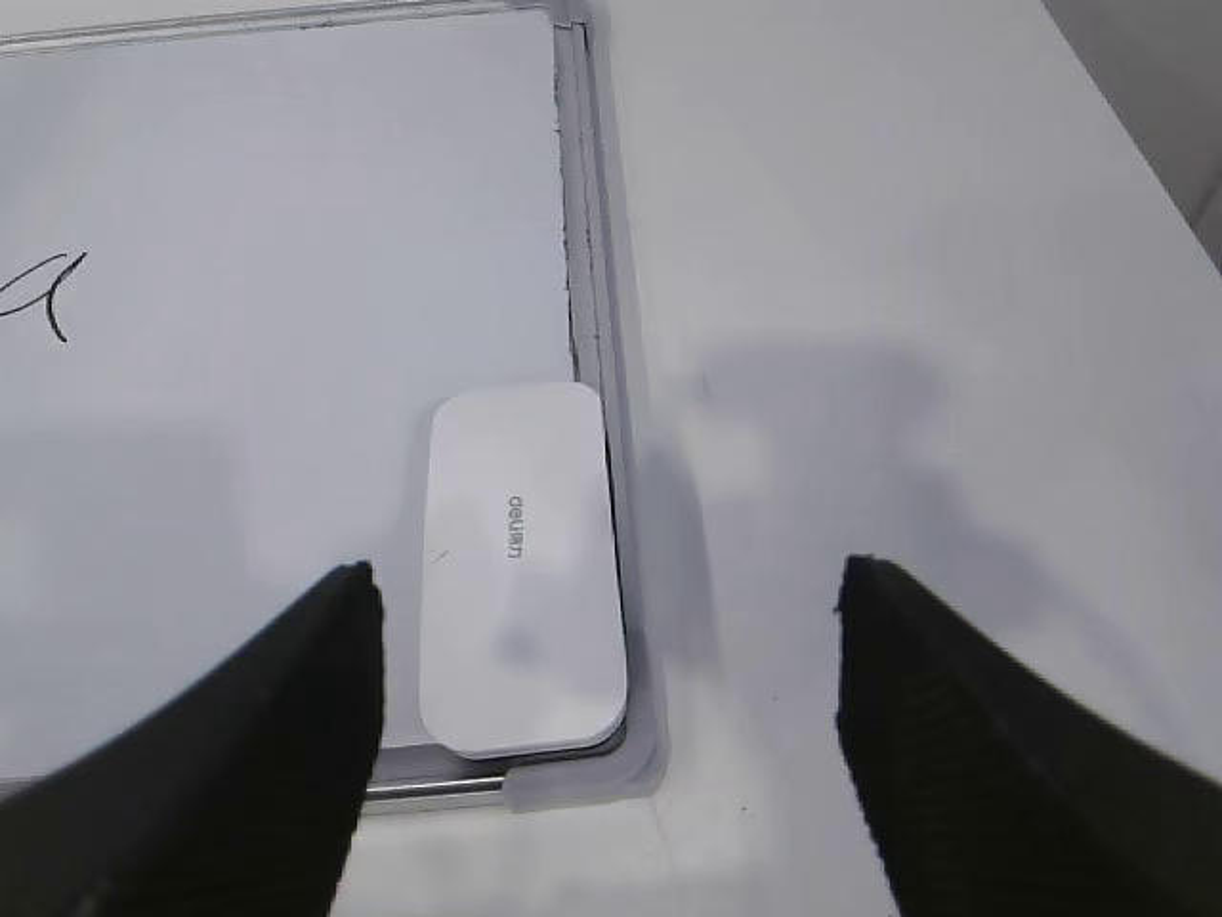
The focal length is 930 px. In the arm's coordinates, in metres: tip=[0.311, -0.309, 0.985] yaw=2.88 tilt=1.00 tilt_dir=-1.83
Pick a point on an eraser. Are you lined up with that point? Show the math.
Eraser: pixel (526, 566)
Where the gripper would land, going straight down: (602, 853)
Offset right in the image: about -0.023 m
Offset up in the image: about 0.077 m
Image right, in the arm's axes = (cos(yaw), sin(yaw)) = (cos(2.88), sin(2.88)) = (-0.966, 0.259)
Image up, in the arm's axes = (-sin(yaw), cos(yaw)) = (-0.259, -0.966)
Move = offset right * image right + offset up * image up = -0.023 * (-0.966, 0.259) + 0.077 * (-0.259, -0.966) = (0.002, -0.080) m
Target = tip + move = (0.311, -0.309) + (0.002, -0.080) = (0.313, -0.389) m
Distance to move = sqrt(0.002^2 + (-0.080)^2) = 0.080 m
Lined up (within 0.02 m)? 0.080 >= 0.02, so no
